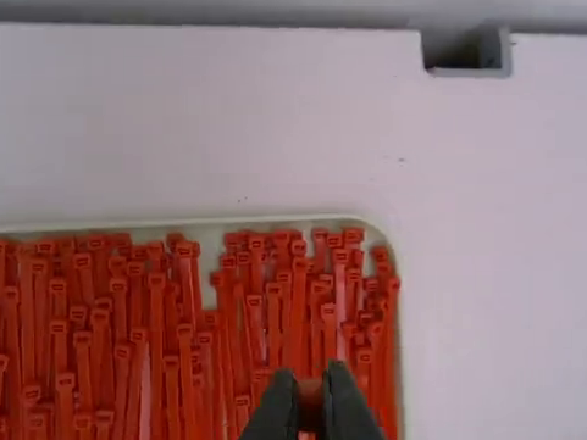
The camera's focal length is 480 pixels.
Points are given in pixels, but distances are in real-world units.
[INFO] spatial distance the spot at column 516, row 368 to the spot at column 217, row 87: 10.6 inches
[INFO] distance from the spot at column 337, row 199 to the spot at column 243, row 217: 2.4 inches
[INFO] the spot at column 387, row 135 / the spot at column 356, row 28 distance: 3.3 inches
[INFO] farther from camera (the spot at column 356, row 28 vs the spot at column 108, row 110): The spot at column 356, row 28
